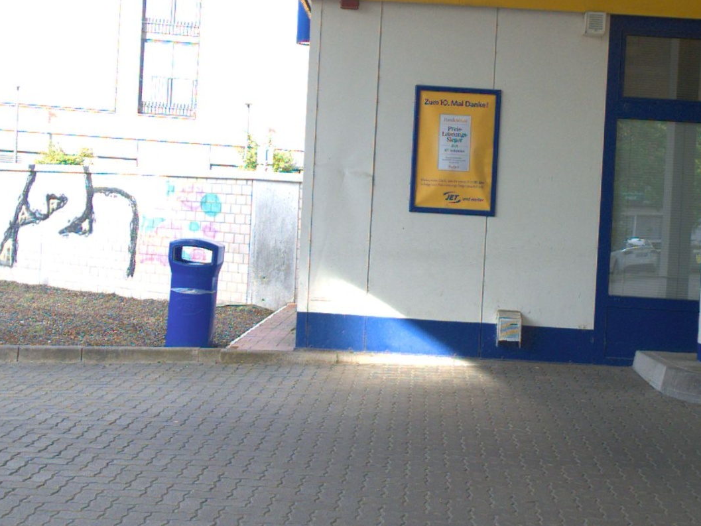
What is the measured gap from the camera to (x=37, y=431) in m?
6.97

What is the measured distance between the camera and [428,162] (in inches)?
361

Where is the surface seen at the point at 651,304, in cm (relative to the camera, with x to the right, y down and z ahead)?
(261, 34, 917)

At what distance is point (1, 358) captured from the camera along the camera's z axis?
31.0 ft

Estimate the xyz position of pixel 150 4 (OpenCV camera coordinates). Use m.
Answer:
(-7.35, -9.08, 39.77)

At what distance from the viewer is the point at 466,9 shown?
358 inches

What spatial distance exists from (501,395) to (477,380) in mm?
555

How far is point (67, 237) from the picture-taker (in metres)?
16.7

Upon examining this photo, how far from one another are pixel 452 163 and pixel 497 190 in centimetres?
45

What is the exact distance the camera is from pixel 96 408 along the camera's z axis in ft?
24.6

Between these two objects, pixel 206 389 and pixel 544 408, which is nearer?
pixel 544 408

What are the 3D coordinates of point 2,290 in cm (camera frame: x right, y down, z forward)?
(-502, 38, 1583)

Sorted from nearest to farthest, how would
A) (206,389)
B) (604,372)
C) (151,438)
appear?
1. (151,438)
2. (206,389)
3. (604,372)

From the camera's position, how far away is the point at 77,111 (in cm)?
3913

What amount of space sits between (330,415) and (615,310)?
10.2 feet

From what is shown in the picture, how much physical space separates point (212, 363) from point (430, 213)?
7.30ft

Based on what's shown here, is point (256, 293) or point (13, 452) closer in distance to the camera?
point (13, 452)

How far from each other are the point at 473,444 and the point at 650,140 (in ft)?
12.5

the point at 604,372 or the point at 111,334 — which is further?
the point at 111,334

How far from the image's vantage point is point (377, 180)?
9.21 m

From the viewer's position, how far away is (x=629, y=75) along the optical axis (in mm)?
9117

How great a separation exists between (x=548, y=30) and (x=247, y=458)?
4.71 meters

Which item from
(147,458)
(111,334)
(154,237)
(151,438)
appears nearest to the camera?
(147,458)
